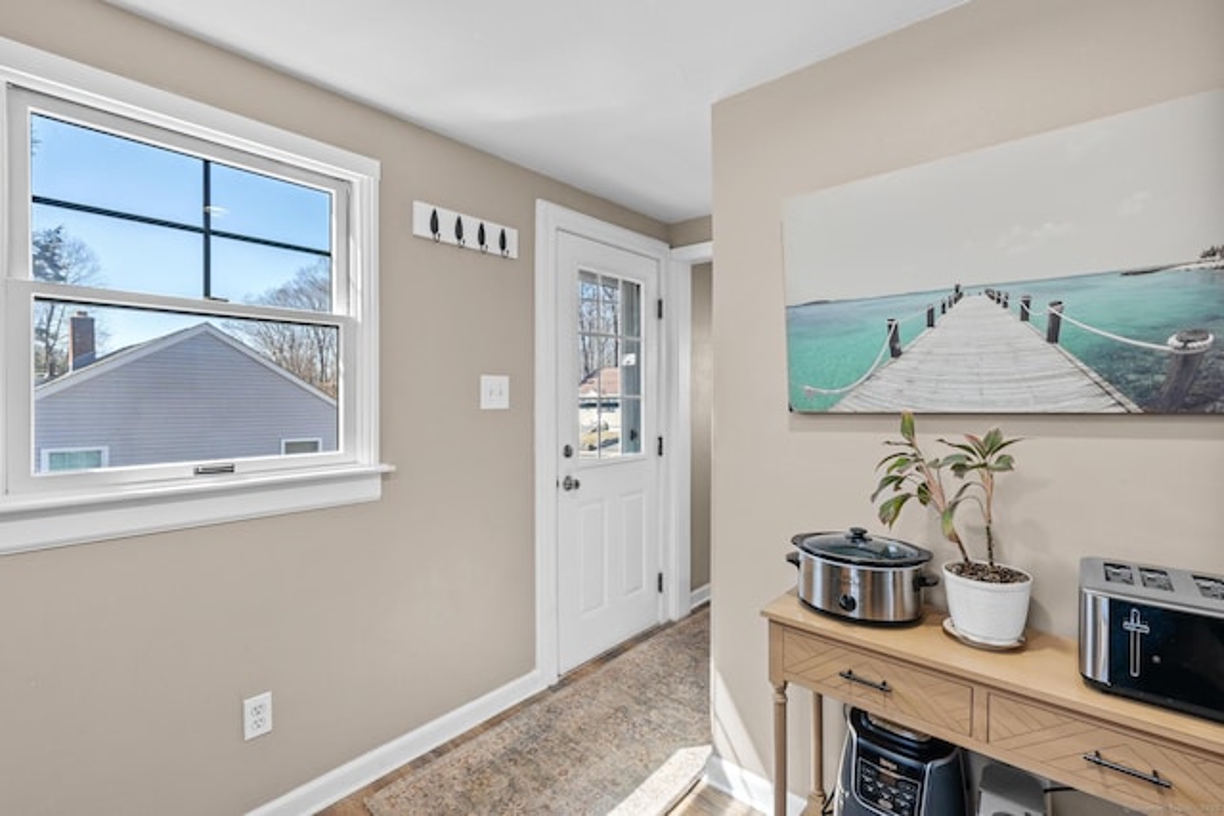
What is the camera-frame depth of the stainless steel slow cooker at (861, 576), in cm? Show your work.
Edge pixels: (790, 541), (937, 584)
Real span across the view ≈ 37.4 cm
Span in the image = √((937 − 790)² + (584 − 541)²) = 153 px
Focal length ≈ 570 px
Distance from the camera = focal length × real span / span in the image = 570 × 37.4 / 153 = 139.3 cm
